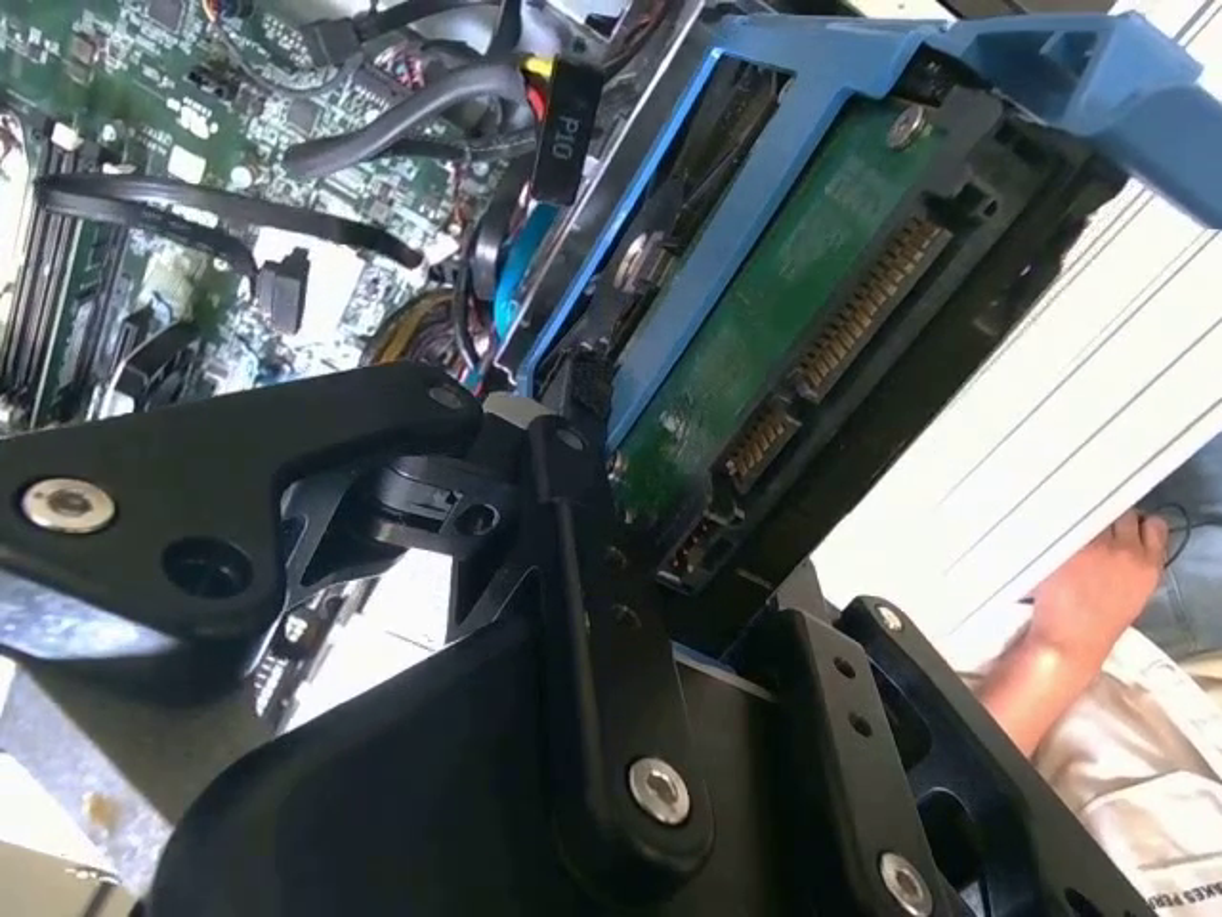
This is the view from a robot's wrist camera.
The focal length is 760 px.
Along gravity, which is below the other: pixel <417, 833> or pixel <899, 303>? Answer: pixel <899, 303>
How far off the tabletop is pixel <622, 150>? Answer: 5.1 inches
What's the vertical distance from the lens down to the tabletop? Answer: 13.3 inches
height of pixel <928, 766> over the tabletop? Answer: 10.8 inches
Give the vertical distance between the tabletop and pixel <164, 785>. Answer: 11.8 inches
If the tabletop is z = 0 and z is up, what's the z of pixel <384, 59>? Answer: 0.0 inches
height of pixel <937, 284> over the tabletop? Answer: 10.1 inches
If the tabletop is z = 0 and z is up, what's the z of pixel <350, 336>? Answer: 0.0 inches
